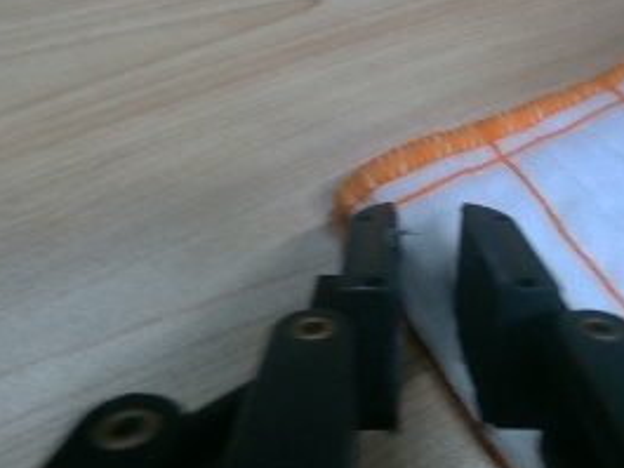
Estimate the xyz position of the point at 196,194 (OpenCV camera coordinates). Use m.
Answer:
(-0.025, -0.009, 0.117)

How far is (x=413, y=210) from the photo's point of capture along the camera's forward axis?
0.328ft

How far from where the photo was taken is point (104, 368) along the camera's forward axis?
0.100 metres

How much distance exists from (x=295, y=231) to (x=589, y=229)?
0.206 ft

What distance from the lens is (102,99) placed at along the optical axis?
125 millimetres

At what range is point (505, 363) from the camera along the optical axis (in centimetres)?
7.0

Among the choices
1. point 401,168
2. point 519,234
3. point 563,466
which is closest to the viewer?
point 563,466

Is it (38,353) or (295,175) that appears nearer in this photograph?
(38,353)

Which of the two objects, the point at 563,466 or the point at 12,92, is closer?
the point at 563,466

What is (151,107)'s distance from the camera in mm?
125

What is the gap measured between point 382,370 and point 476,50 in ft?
0.362

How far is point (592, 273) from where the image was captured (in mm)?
94

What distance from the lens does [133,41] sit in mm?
133

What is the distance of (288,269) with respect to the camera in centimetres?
11.1

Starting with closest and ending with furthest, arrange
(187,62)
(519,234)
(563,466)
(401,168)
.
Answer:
(563,466)
(519,234)
(401,168)
(187,62)

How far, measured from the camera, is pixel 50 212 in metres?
0.112

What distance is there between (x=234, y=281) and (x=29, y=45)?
0.077 meters

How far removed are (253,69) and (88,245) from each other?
59 mm

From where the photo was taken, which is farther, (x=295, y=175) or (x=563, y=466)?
(x=295, y=175)

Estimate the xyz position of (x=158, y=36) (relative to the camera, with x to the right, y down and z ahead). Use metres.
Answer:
(-0.038, -0.050, 0.135)

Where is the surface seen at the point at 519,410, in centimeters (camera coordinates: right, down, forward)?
(3.0, 2.6, 7.1)

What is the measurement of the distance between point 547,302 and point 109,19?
0.125 metres
